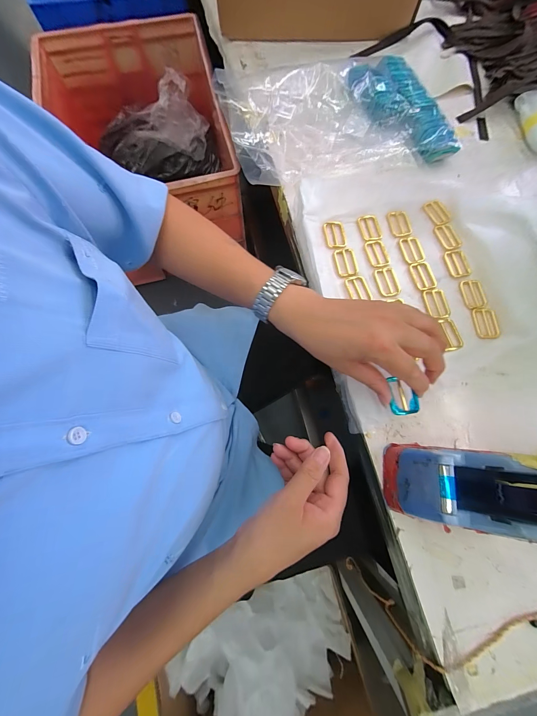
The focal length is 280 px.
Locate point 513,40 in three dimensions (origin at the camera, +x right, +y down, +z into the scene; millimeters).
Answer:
(458, -593, 522)

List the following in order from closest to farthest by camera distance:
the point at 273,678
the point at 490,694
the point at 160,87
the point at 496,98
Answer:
the point at 490,694 → the point at 496,98 → the point at 273,678 → the point at 160,87

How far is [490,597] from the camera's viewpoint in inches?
11.58

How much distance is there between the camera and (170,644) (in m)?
0.253

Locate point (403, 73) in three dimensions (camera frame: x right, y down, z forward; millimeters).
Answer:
(230, -486, 477)

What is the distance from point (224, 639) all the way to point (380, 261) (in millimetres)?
770

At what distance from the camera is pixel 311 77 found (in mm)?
452

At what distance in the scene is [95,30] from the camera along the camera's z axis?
1090 mm

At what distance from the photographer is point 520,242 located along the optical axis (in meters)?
0.419

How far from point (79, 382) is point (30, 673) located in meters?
0.153

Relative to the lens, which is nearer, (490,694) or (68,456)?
(68,456)

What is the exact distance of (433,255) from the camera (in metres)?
0.419

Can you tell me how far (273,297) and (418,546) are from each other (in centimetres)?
32.0

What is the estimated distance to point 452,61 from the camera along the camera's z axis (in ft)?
1.764

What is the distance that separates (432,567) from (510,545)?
0.304ft

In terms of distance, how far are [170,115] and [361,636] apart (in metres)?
1.950

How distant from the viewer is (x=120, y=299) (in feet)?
0.665

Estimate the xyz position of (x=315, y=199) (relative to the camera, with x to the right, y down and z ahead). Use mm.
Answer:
(69, -233, 411)

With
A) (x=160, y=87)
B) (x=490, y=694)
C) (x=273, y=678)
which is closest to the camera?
(x=490, y=694)

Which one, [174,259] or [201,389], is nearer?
[201,389]

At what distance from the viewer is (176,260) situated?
339mm

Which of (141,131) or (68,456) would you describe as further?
(141,131)

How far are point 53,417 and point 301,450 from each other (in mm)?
241
